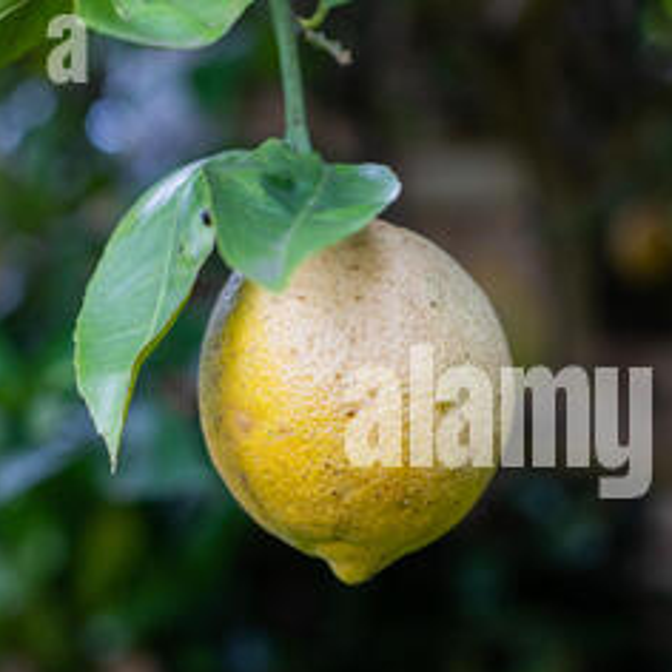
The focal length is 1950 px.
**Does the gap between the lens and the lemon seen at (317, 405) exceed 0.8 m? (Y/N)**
N

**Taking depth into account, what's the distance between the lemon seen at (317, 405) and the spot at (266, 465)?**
0.018 m

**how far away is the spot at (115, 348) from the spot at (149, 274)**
0.016 m

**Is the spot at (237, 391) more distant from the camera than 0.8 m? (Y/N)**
N

